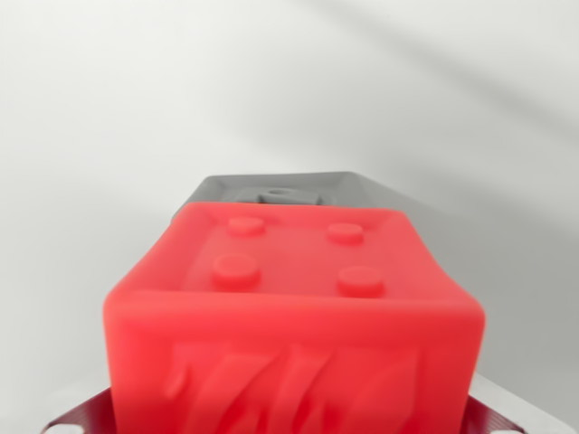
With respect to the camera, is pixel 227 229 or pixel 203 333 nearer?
pixel 203 333

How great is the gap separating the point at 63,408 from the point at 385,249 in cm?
6.3

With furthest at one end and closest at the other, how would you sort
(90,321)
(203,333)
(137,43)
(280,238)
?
(90,321) → (137,43) → (280,238) → (203,333)

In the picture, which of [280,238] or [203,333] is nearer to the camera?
[203,333]

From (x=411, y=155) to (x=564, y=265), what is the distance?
74 millimetres

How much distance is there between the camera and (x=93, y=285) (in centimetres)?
17.5

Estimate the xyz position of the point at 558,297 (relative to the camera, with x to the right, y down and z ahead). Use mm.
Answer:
(101, 31, 179)

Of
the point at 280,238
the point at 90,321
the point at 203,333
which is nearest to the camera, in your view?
the point at 203,333

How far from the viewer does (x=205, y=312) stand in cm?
6.6

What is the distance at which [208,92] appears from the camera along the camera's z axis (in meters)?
0.155

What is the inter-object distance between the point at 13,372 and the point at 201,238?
149mm

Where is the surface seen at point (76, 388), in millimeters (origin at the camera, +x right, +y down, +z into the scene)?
(-41, 31, 85)

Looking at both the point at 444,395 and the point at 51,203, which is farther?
the point at 51,203

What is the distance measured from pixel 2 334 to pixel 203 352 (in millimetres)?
154

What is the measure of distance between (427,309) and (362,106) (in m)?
0.103

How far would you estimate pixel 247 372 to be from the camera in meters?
0.070

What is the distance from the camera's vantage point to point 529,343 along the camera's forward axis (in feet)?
0.604

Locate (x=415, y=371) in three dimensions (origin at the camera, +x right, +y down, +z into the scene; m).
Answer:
(0.018, 0.024, 0.071)

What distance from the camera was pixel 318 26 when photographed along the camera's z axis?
150mm

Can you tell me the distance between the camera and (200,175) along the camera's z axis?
0.163 metres

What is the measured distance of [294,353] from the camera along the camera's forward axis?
0.069 metres

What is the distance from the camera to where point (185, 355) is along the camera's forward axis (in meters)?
0.069

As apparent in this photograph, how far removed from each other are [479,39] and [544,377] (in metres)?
0.136
